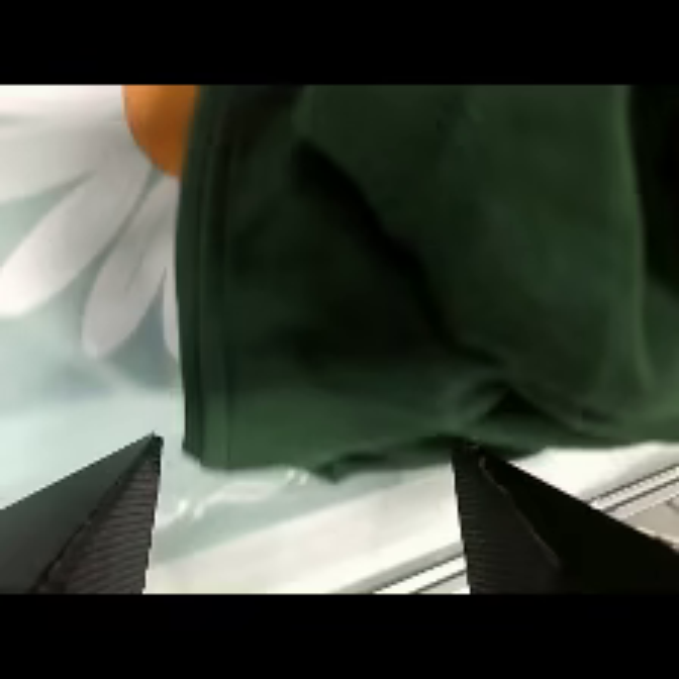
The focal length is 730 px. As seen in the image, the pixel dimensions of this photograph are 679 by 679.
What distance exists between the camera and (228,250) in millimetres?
163

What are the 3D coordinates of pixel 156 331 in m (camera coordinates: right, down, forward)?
(-0.038, -0.005, 0.171)

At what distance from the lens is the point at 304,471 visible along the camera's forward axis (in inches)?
8.99

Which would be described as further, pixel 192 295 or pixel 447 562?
pixel 447 562

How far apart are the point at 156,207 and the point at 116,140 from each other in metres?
0.017

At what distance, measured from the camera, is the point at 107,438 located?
18.1 cm

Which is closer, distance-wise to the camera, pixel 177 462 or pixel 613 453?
pixel 177 462

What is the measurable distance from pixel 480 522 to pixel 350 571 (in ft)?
0.604

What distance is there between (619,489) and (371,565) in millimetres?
162

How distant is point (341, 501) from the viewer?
25.0 centimetres

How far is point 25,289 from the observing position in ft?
0.487

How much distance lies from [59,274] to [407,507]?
170mm

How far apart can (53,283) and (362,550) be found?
0.169m

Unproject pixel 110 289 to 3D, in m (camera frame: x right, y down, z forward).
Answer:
(-0.045, -0.013, 0.158)

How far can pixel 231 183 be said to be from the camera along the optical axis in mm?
156

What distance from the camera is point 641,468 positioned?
373 millimetres

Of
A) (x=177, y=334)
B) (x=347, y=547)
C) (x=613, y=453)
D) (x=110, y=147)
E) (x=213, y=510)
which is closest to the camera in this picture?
(x=110, y=147)

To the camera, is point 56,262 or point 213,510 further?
point 213,510

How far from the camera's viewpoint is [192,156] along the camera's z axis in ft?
0.495

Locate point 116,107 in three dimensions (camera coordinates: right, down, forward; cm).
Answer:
(-3.8, -4.6, 13.8)

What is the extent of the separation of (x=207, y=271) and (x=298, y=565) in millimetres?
135

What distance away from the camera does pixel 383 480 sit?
256 millimetres

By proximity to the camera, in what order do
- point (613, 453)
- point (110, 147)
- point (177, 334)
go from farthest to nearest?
1. point (613, 453)
2. point (177, 334)
3. point (110, 147)
